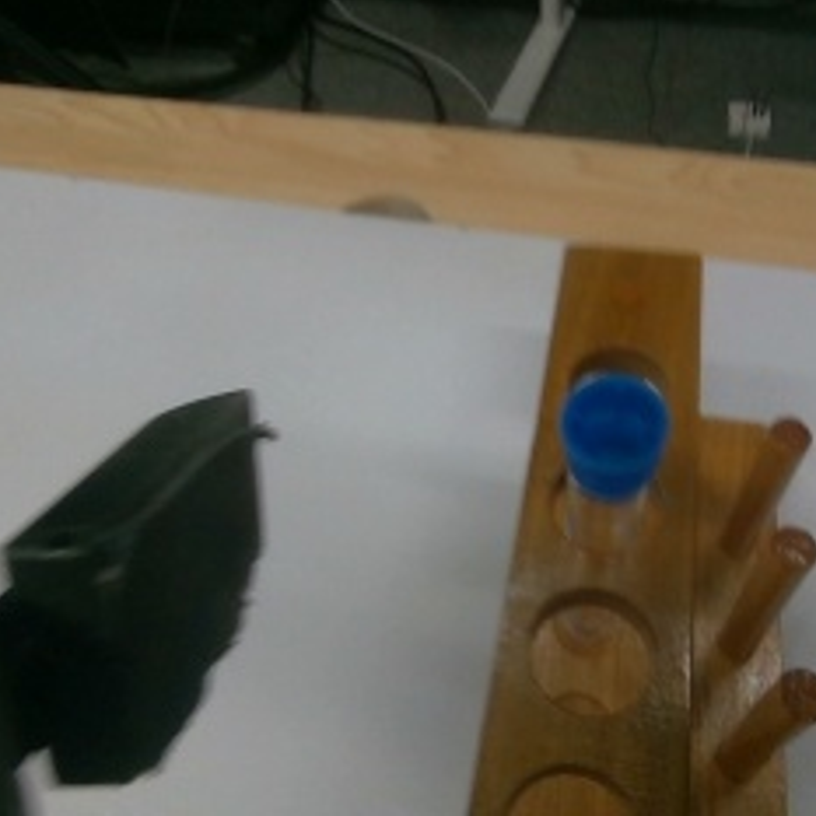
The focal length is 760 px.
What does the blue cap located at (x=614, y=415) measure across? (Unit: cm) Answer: 1.5 cm.
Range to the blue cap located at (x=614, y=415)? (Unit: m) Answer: 0.117 m.
